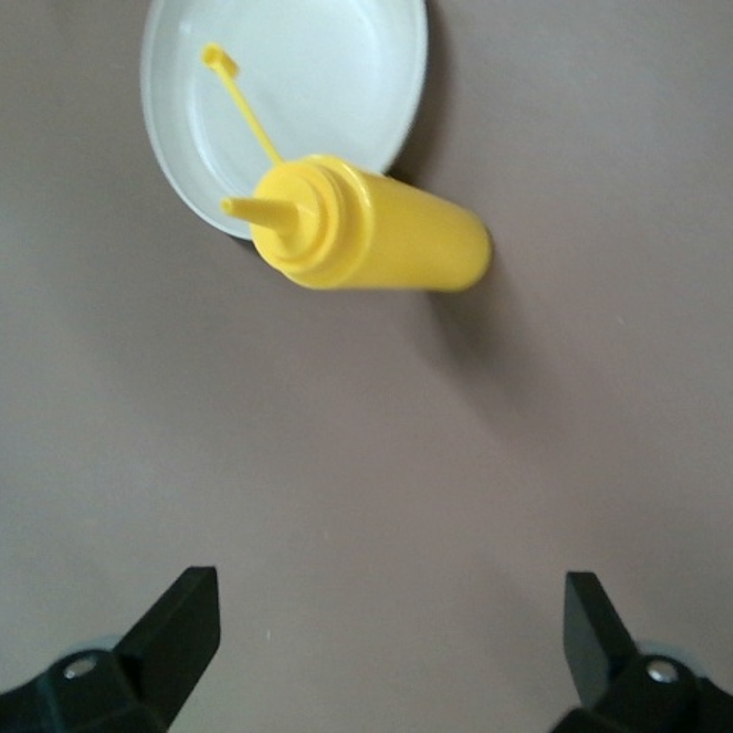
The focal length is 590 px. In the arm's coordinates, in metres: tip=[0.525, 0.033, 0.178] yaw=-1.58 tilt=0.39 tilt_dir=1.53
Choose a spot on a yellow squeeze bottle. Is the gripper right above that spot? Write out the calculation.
Yellow squeeze bottle: at (335, 225)
Where the gripper would land: (535, 442)
Gap right in the picture: about -0.034 m
Gap up in the picture: about 0.104 m
Picture right, in the arm's axes = (cos(yaw), sin(yaw)) = (cos(-1.58), sin(-1.58)) = (-0.009, -1.000)
Picture up, in the arm's axes = (-sin(yaw), cos(yaw)) = (1.000, -0.009)
Move = gap right * picture right + gap up * picture up = -0.034 * (-0.009, -1.000) + 0.104 * (1.000, -0.009) = (0.104, 0.033) m
Goal = tip + move = (0.525, 0.033) + (0.104, 0.033) = (0.629, 0.066) m
Distance to move = sqrt(0.104^2 + 0.033^2) = 0.109 m
Lined up (within 0.02 m)? 0.109 >= 0.02, so no
